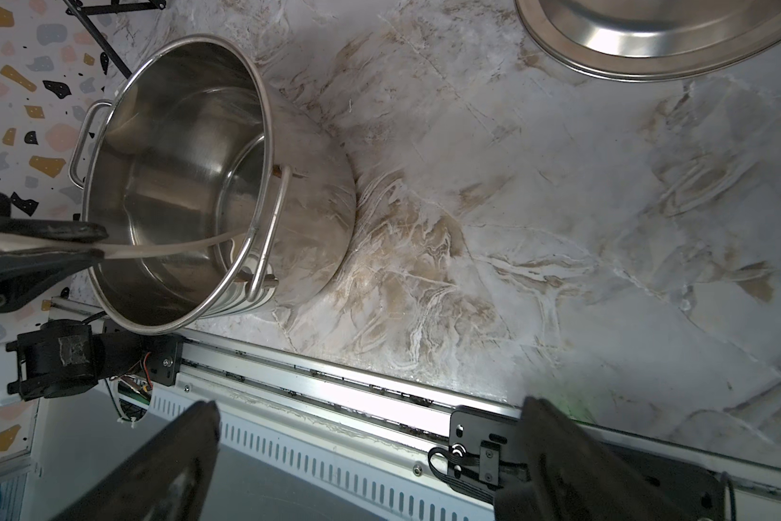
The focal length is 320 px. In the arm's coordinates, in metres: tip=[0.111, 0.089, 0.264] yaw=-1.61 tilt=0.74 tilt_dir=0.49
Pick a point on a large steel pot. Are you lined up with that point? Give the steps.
Large steel pot: at (212, 160)
Going straight down, the gripper lands at: (480, 328)
Error right in the image ≈ -0.346 m
Error up in the image ≈ 0.201 m
Image right, in the arm's axes = (cos(yaw), sin(yaw)) = (cos(-1.61), sin(-1.61)) = (-0.039, -0.999)
Image up, in the arm's axes = (-sin(yaw), cos(yaw)) = (0.999, -0.039)
Move = error right × image right + error up × image up = -0.346 × (-0.039, -0.999) + 0.201 × (0.999, -0.039) = (0.214, 0.338) m
Target = tip + move = (0.111, 0.089) + (0.214, 0.338) = (0.325, 0.427) m
Length of the move = √(0.214² + 0.338²) = 0.400 m
Lined up (within 0.02 m)? 0.400 ≥ 0.02, so no
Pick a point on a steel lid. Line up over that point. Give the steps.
Steel lid: at (631, 14)
Going straight down, the gripper lands at: (480, 328)
Error right in the image ≈ 0.147 m
Error up in the image ≈ 0.268 m
Image right, in the arm's axes = (cos(yaw), sin(yaw)) = (cos(-1.61), sin(-1.61)) = (-0.039, -0.999)
Image up, in the arm's axes = (-sin(yaw), cos(yaw)) = (0.999, -0.039)
Move = error right × image right + error up × image up = 0.147 × (-0.039, -0.999) + 0.268 × (0.999, -0.039) = (0.262, -0.157) m
Target = tip + move = (0.111, 0.089) + (0.262, -0.157) = (0.373, -0.068) m
Length of the move = √(0.262² + (-0.157)²) = 0.305 m
Lined up already (within 0.02 m)? 0.305 ≥ 0.02, so no
